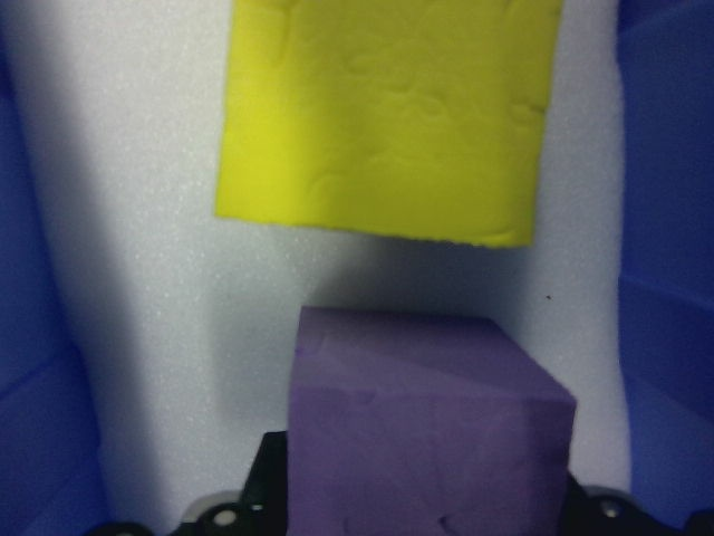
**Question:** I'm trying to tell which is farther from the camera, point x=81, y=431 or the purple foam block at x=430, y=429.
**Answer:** point x=81, y=431

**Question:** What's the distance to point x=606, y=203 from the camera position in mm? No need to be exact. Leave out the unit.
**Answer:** 160

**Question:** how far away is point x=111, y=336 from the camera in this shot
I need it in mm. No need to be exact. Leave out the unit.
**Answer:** 158

